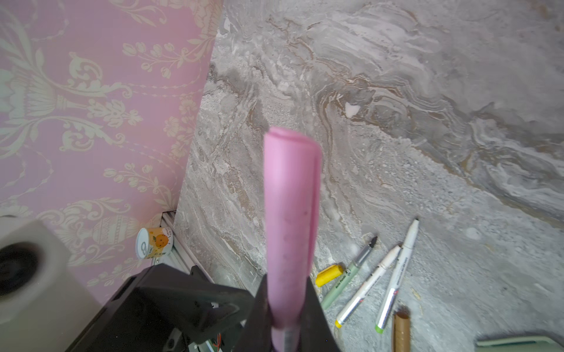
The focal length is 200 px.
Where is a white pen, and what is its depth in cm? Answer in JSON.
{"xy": [347, 311], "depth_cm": 24.9}
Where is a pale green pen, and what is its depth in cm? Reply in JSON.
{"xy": [347, 275], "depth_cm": 24.6}
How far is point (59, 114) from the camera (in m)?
0.38
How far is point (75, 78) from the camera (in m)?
0.38
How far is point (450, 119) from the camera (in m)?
0.20
